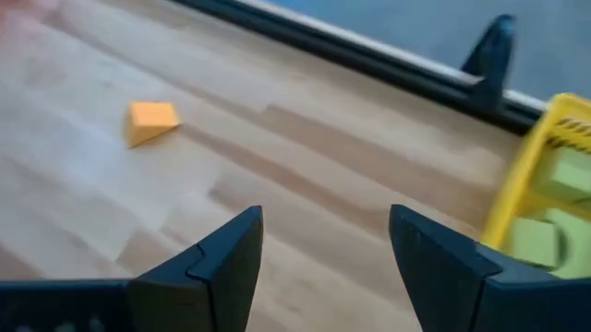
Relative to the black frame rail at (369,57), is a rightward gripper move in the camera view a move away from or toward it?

toward

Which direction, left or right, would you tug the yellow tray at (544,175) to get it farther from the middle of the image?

right

